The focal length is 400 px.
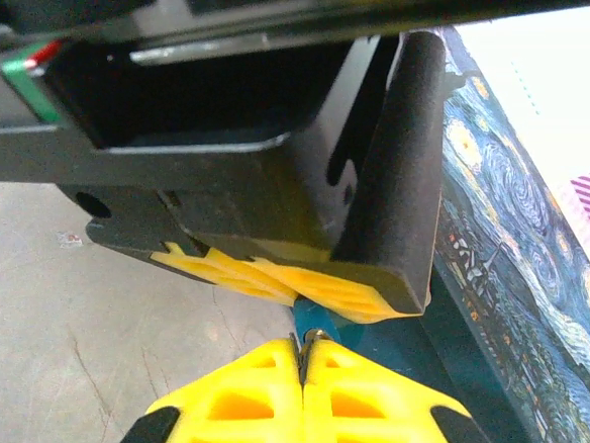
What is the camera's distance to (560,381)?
0.139 m

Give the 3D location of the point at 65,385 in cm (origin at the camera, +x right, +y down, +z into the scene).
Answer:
(-6.8, 4.9, 11.7)

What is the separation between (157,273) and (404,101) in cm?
11.2

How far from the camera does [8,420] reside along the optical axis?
10.8 cm

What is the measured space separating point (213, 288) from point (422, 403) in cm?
10.5

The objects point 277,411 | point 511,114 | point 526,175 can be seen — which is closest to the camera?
point 277,411

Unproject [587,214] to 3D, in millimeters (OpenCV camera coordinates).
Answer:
(364, -8, 487)

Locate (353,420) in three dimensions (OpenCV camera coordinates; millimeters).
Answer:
(9, 31, 61)

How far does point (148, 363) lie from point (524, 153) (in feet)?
0.643

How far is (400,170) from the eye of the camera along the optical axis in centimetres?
5.7

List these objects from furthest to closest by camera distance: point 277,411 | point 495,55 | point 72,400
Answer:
point 495,55, point 72,400, point 277,411

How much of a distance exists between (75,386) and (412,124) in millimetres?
120

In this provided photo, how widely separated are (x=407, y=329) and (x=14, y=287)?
0.125 m

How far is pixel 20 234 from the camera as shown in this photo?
124mm

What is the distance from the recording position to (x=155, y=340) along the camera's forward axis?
13.7cm

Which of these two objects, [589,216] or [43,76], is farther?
[589,216]

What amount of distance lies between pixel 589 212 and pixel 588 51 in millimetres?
194

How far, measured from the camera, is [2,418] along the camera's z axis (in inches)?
4.22

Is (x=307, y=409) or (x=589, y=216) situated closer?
(x=307, y=409)

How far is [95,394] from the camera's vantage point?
0.121 meters

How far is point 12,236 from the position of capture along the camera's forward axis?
12.2 centimetres

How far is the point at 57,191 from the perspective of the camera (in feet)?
0.441

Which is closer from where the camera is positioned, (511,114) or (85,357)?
(85,357)
